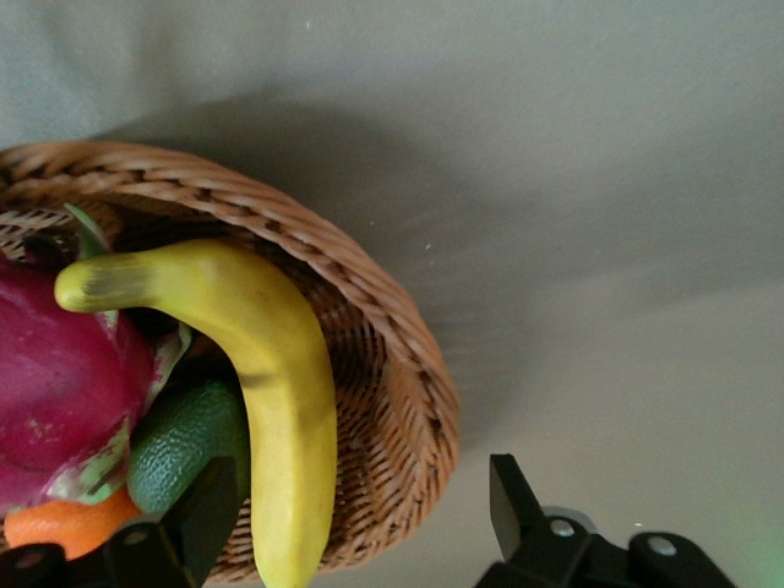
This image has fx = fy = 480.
Q: Which way along the left-right axis of the frame is the basket @ (392, 355) from the hand?
A: Right
Q: Relative to the basket @ (392, 355), how far left/right, up/down and forward/back is the yellow banana @ (276, 392), using the camera's directions?
A: Left: 4.9 centimeters / down: 1.8 centimeters / forward: 2.2 centimeters
